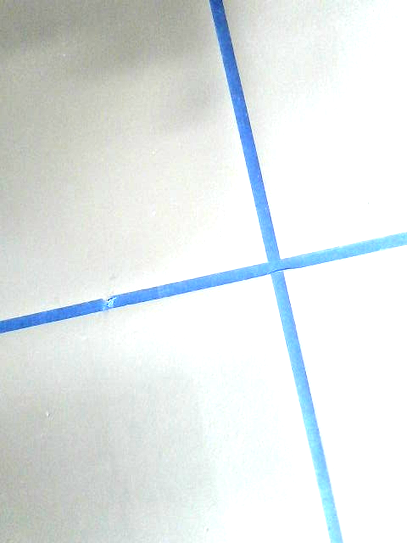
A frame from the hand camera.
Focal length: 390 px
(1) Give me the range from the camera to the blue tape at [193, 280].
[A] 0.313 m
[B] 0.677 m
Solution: [A]
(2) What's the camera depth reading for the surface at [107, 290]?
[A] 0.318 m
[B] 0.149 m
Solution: [A]
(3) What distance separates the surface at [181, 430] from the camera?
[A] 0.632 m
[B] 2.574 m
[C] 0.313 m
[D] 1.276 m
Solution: [C]
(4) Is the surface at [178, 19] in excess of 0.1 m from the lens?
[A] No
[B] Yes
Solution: [B]
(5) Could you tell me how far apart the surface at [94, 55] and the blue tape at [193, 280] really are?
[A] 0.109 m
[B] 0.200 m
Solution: [B]
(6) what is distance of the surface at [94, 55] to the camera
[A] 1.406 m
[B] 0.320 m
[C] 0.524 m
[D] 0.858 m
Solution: [B]
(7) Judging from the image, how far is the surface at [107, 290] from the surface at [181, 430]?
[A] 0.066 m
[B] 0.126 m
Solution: [B]
